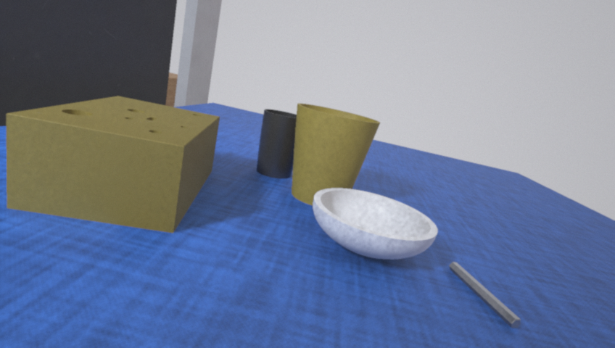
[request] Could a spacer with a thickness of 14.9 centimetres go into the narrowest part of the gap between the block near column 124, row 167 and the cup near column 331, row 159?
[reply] No
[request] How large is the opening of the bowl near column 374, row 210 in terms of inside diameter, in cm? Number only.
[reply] 8.3
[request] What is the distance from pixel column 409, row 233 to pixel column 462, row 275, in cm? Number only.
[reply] 4.8
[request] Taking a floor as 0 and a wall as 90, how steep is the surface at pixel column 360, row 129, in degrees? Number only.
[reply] 82
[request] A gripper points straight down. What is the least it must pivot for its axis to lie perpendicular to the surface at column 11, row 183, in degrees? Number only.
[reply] 90
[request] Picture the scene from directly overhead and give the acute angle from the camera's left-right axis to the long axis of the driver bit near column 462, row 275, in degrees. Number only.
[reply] 78
